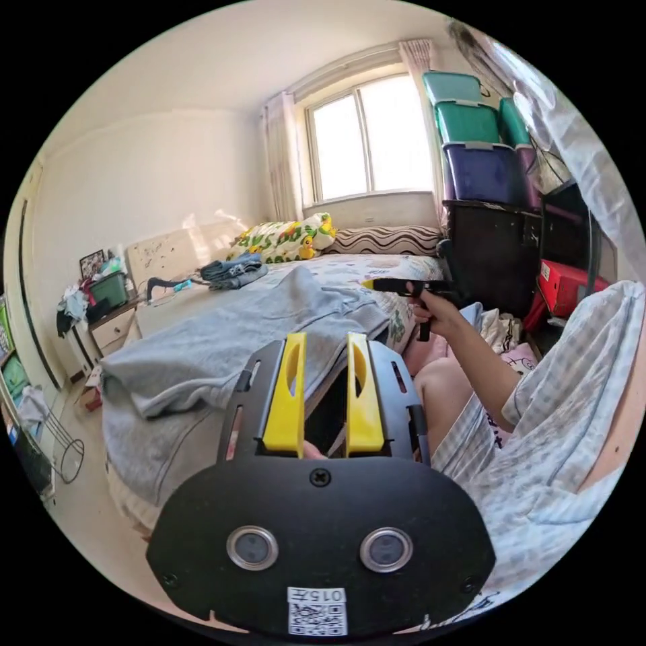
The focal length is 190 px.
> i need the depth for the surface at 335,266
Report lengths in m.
Depth: 1.128 metres.
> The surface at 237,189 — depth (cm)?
The camera is 236.5 centimetres from the surface at 237,189.
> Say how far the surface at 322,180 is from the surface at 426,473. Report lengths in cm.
Around 312.0 centimetres.
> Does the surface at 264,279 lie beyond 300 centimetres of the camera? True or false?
false
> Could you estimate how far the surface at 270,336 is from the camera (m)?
Around 0.333 metres.
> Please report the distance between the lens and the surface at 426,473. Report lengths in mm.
I'd say 45 millimetres.
